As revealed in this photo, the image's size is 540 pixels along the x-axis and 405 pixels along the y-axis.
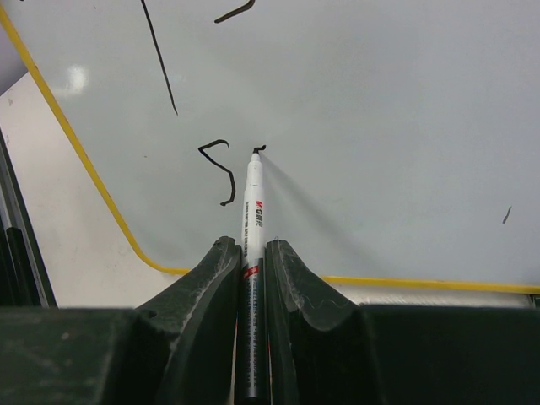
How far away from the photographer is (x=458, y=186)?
0.18 metres

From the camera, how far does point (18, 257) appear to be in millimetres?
380

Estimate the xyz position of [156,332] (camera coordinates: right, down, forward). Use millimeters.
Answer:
(-12, 14, 38)

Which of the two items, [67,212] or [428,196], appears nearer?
[428,196]

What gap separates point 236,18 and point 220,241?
9.9 centimetres

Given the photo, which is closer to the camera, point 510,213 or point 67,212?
point 510,213

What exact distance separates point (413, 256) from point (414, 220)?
0.090ft

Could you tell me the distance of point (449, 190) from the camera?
185 mm

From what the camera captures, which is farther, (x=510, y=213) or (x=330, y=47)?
(x=510, y=213)

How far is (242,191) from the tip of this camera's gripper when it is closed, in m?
0.08

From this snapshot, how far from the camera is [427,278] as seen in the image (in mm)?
225

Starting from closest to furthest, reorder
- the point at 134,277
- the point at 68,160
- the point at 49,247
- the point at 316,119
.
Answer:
the point at 316,119 → the point at 134,277 → the point at 49,247 → the point at 68,160

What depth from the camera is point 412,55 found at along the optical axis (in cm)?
15.2

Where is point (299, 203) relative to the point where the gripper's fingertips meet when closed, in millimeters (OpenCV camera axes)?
(24, -17, 66)

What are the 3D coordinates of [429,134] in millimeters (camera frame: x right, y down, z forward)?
(74, -31, 171)

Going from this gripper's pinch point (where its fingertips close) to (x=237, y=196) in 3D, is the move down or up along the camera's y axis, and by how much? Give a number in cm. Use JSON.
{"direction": "up", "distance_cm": 2.2}

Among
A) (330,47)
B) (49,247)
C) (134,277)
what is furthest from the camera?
(49,247)

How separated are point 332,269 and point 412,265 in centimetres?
4.9

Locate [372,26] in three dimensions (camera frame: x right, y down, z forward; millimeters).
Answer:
(42, -71, 149)

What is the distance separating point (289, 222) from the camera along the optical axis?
8.88 inches

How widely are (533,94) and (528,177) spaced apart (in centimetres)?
4.1

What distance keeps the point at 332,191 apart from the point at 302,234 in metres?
0.04

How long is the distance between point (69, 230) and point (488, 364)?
1.352 feet

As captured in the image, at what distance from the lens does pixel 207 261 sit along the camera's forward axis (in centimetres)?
11.1

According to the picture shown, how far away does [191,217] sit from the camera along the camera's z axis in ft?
0.80

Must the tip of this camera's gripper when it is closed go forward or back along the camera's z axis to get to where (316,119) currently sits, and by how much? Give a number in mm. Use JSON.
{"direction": "forward", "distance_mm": 31}

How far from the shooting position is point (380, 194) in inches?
7.77
